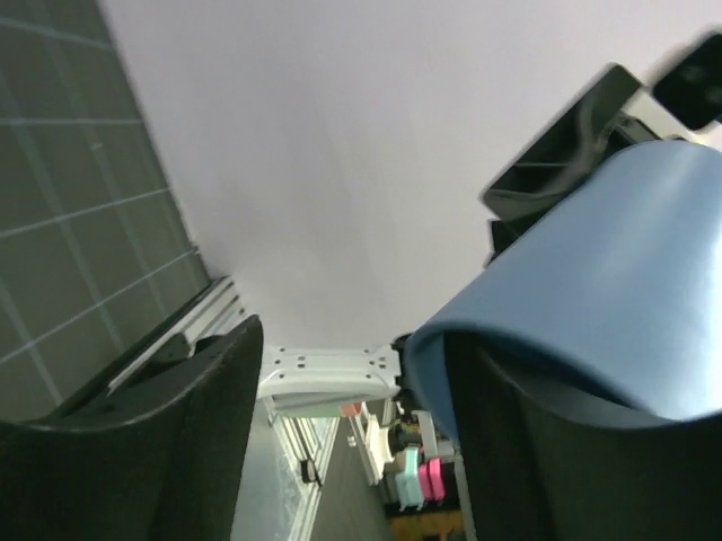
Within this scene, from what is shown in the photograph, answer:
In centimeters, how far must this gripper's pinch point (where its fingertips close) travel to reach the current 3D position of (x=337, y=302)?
71.0

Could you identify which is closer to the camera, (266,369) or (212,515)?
(212,515)

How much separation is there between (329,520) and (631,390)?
1.28m

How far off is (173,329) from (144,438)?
2.107ft

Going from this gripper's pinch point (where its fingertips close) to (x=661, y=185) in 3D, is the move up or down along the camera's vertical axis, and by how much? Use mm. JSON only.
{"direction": "up", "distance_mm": 47}

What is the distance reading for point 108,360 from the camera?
53.1 cm

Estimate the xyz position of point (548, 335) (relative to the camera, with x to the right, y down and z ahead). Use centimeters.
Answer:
(4.2, 1.4, 9.9)

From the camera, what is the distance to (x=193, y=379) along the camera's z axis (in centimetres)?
9.3

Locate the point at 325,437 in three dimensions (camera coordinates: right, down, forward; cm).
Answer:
(-9.8, 43.9, 117.6)

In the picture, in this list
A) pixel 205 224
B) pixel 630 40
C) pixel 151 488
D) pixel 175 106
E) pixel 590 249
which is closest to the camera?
pixel 151 488

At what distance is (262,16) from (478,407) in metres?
0.75

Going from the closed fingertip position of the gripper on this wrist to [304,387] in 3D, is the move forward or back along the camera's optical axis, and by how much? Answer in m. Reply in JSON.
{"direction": "forward", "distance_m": 0.400}

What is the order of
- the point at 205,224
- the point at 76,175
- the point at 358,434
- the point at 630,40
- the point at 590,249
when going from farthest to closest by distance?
1. the point at 358,434
2. the point at 205,224
3. the point at 630,40
4. the point at 76,175
5. the point at 590,249

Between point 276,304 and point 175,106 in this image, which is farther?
point 276,304

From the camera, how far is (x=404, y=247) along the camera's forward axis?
799 mm

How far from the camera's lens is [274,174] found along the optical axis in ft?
2.55

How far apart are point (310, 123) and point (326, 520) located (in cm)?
99.6

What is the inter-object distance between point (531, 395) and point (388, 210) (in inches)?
27.86

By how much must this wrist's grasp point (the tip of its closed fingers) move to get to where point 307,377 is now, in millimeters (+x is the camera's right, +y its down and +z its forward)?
(-64, 110, 396)

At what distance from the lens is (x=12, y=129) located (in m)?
0.47

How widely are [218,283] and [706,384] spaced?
0.81 m

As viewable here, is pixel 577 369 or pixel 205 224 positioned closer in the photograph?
pixel 577 369

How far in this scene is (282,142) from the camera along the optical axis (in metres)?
0.75

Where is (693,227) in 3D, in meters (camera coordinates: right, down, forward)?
(0.099, -0.014, 0.131)

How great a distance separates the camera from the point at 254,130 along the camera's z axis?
0.75 metres

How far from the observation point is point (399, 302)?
84.0 cm

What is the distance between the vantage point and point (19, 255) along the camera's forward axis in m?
0.45
